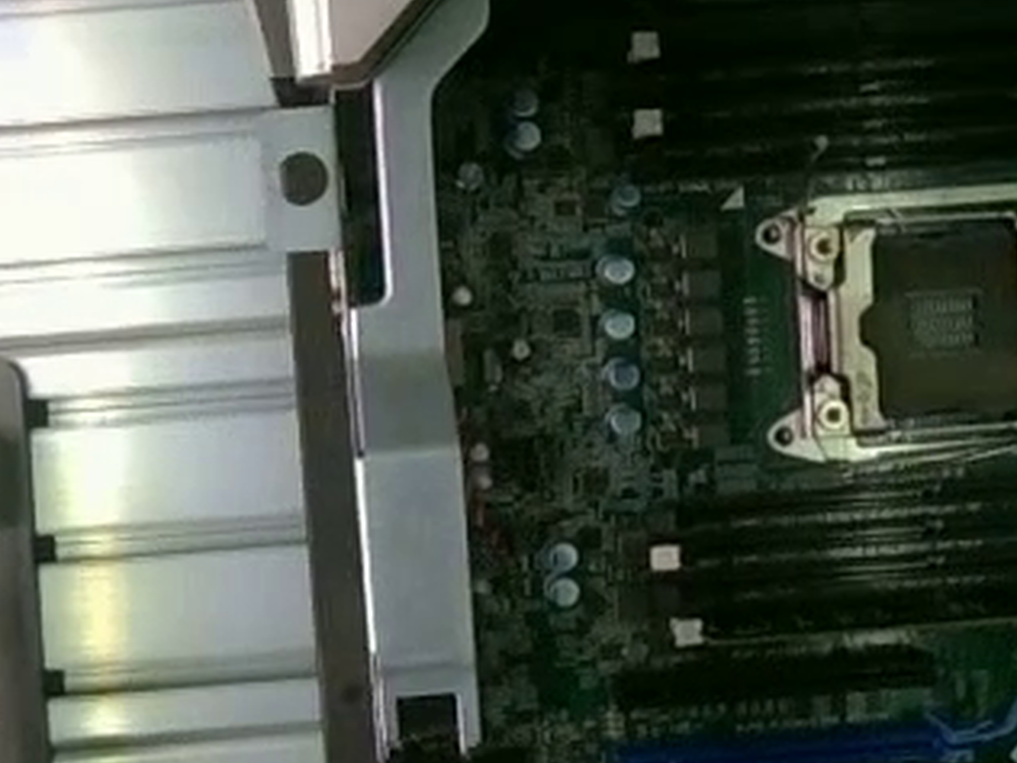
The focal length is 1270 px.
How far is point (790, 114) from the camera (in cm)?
34.9
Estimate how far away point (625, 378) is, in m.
0.35
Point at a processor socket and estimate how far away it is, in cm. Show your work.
Position in the image: (944, 297)
Edges: (934, 192), (949, 445)
Size in the image = sqrt((949 - 934)^2 + (445 - 192)^2) = 253 px
Actual size: about 7.1 cm
Distance = focal length * actual size / size in the image = 1270 * 7.1 / 253 = 35.6 cm
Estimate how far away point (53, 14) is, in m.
0.36
